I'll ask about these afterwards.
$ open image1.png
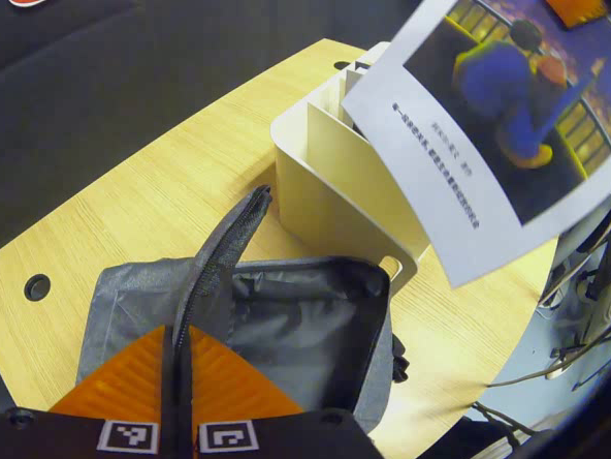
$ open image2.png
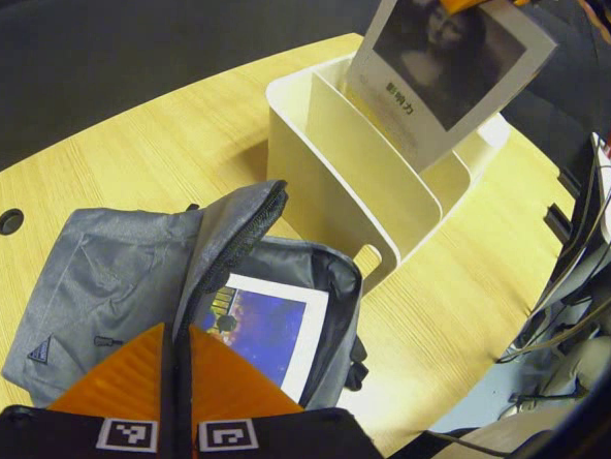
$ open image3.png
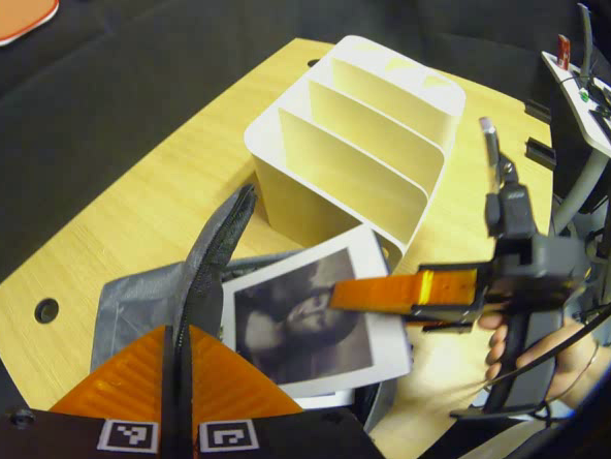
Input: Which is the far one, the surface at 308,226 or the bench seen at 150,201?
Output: the bench seen at 150,201
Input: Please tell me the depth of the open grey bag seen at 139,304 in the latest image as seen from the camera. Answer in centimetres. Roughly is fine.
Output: approximately 40 cm
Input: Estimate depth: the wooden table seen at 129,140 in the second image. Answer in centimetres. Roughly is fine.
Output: approximately 49 cm
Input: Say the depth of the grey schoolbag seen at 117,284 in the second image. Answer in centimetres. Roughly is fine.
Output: approximately 32 cm
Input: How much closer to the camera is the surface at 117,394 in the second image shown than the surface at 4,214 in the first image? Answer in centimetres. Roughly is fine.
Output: 29 cm
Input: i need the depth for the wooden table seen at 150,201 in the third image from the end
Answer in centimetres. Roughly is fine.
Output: approximately 51 cm
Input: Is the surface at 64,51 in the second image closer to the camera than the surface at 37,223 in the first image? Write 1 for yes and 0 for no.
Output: 1
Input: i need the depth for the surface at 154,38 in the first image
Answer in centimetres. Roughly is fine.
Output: approximately 40 cm
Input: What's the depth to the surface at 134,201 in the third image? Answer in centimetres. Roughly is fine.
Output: approximately 55 cm
